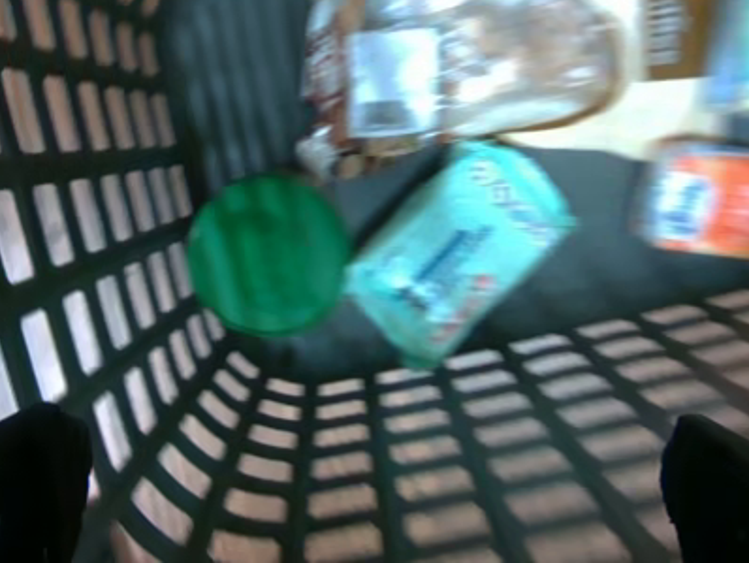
Measured from the fingertips, the teal pouch @ (484, 221) is 22.2 centimetres away.
Straight-line range from the fingertips to the orange packet @ (727, 211): 28.4 centimetres.
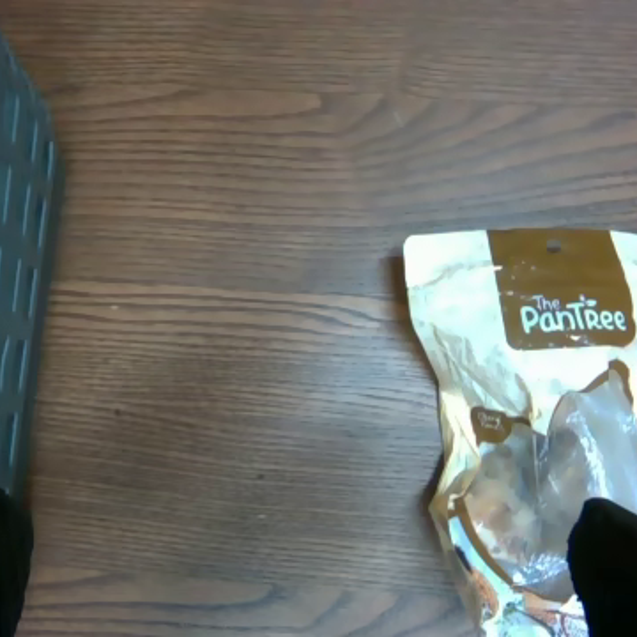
Measured from the fingertips, the Pantree pouch @ (545, 306) is 22.7 centimetres away.
